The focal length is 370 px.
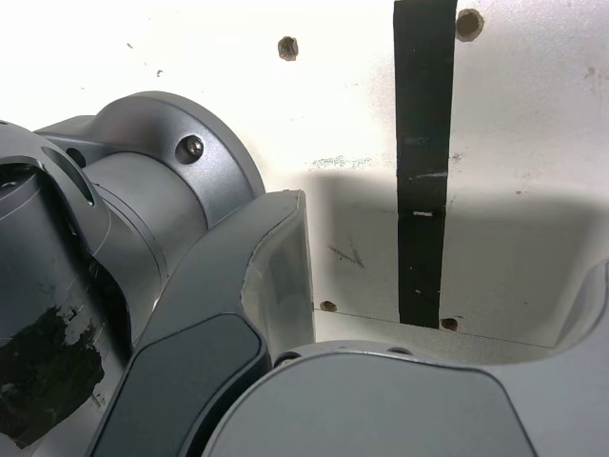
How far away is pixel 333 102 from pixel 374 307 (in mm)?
110

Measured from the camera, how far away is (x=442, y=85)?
5.19 inches

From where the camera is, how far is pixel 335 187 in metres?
0.169

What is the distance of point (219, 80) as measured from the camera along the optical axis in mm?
161

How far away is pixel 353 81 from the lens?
0.142 metres

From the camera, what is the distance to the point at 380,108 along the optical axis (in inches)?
5.65

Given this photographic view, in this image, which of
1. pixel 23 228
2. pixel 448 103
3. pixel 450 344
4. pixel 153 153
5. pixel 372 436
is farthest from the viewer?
pixel 450 344

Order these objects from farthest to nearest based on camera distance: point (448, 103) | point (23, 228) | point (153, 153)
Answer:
point (153, 153) → point (448, 103) → point (23, 228)

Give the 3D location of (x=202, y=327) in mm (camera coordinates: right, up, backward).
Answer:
(-20, -19, -73)

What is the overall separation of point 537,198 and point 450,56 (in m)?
0.063

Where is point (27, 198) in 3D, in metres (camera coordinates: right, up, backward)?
(-0.077, 0.009, -0.104)

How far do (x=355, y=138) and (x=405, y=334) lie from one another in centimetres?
11.3

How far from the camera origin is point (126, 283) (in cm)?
13.3

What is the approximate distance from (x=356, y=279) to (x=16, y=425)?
14.5 centimetres

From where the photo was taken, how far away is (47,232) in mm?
109

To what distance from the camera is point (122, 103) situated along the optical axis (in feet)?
0.562

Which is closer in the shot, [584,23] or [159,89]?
[584,23]

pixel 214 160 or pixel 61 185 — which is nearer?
pixel 61 185

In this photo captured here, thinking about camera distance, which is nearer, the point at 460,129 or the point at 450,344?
the point at 460,129

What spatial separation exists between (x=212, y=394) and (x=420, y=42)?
12.6 cm

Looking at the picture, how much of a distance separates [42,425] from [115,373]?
0.026 metres

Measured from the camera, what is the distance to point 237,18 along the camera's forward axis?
0.472ft

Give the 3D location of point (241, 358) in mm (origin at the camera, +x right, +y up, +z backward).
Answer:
(-11, -23, -66)
